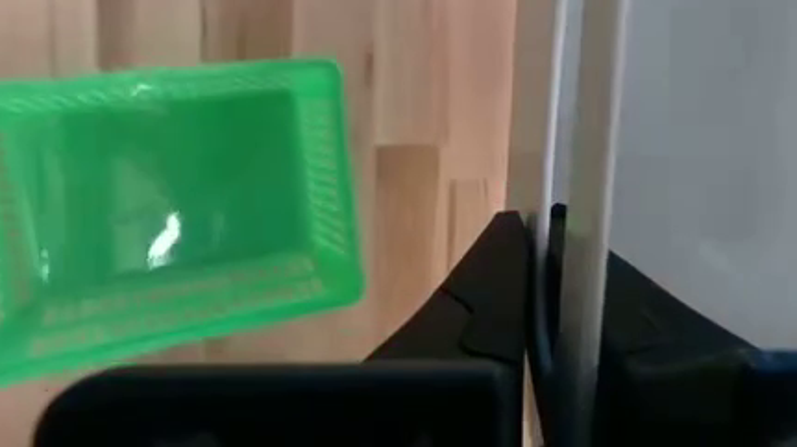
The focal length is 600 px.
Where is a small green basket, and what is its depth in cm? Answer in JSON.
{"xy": [139, 194], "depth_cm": 28.8}
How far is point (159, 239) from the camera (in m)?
0.293
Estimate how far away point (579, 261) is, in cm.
8.2
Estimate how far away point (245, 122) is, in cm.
30.6
